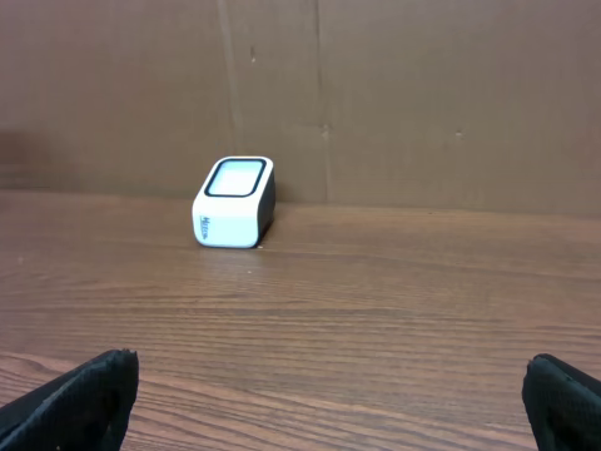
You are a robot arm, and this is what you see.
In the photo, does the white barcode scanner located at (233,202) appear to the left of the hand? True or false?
True

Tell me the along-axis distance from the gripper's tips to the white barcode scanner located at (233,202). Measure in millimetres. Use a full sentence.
Along where the gripper points, the separation between its tips and the white barcode scanner located at (233,202) is 405 millimetres.

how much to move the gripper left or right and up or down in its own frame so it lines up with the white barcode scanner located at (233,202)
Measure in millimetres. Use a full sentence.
To line the gripper up with the white barcode scanner located at (233,202) in its own frame, it should move 127 millimetres left and 116 millimetres down.

